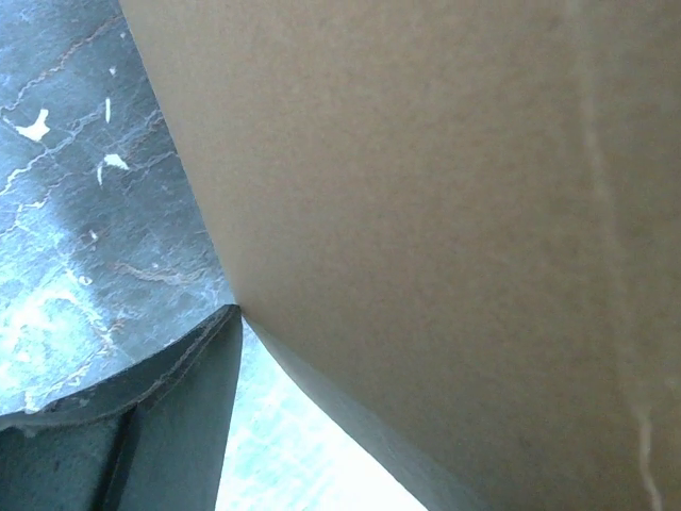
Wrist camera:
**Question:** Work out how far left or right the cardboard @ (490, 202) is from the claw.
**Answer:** 2.0 cm to the right

